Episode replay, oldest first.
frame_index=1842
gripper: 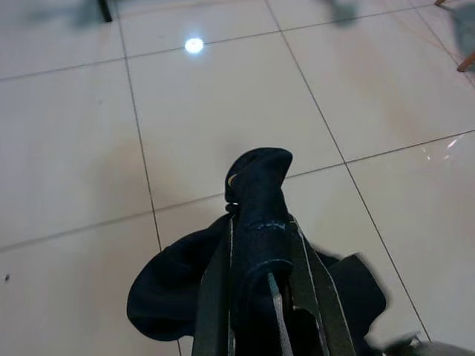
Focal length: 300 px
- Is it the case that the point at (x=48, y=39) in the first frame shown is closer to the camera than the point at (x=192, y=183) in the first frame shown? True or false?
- False.
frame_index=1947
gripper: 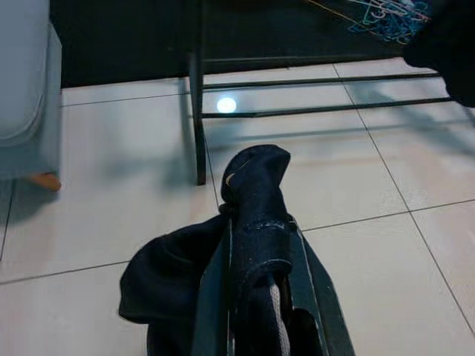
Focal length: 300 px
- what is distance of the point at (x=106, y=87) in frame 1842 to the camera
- 36.7 inches.
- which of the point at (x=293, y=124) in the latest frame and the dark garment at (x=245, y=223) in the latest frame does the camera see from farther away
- The point at (x=293, y=124) in the latest frame.
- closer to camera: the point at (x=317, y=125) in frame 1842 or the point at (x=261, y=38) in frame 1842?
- The point at (x=317, y=125) in frame 1842.
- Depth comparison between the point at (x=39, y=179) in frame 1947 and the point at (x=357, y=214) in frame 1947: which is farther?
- The point at (x=357, y=214) in frame 1947.
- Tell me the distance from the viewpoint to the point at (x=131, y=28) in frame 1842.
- 41.6 inches.
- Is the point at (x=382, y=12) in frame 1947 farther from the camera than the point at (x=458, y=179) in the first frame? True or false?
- True.
